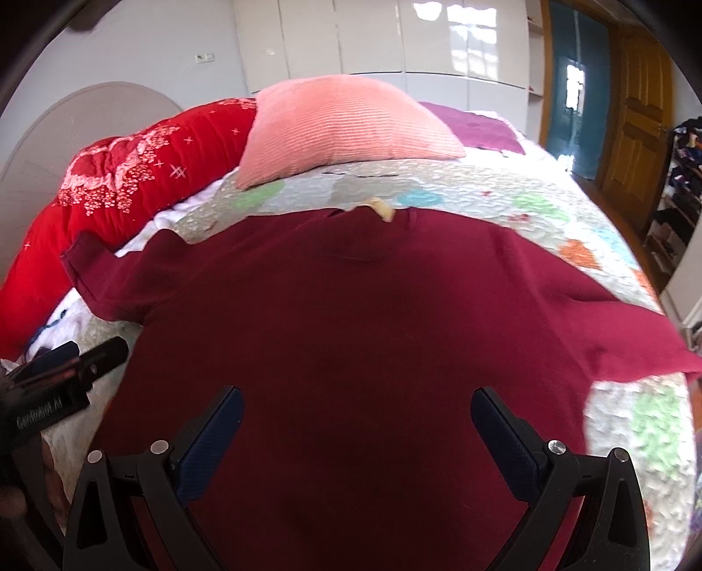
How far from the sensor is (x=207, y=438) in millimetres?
73

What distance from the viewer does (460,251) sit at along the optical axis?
0.741 feet

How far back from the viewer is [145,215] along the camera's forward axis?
15.28 inches

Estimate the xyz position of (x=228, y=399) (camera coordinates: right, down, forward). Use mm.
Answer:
(-48, 34, 93)

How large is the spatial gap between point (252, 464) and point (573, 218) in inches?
17.54

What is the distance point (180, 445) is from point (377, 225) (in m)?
0.252

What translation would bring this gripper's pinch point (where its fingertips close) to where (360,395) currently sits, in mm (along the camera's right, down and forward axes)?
(4, 12, 22)

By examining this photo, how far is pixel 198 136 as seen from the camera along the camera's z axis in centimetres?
42.2

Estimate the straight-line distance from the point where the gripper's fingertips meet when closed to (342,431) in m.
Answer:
0.032

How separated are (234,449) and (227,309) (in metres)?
0.117

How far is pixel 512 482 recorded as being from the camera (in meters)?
0.064

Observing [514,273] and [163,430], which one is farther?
[514,273]

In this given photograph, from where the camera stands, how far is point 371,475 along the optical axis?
121 mm

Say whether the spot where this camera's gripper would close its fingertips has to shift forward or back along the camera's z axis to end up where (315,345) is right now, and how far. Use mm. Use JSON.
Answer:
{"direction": "forward", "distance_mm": 50}

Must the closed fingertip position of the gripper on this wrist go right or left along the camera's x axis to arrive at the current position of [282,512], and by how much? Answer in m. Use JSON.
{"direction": "left", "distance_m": 0.038}

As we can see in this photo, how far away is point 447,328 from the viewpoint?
0.571 feet

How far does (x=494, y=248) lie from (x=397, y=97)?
379 mm

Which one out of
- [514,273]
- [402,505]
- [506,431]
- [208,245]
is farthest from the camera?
[208,245]

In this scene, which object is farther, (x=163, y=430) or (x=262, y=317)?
(x=262, y=317)

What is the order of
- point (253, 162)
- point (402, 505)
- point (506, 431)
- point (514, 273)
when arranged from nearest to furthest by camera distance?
1. point (506, 431)
2. point (402, 505)
3. point (514, 273)
4. point (253, 162)

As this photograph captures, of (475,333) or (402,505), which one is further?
(475,333)

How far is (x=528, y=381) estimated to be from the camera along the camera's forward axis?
0.138 m

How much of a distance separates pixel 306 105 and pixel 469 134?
406mm

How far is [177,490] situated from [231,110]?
2.427 ft

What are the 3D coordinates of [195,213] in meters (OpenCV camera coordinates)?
(-0.273, -0.171, 0.391)

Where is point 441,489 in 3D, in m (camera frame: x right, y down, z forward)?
(0.045, 0.090, 0.110)

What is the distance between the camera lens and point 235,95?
147.8 cm
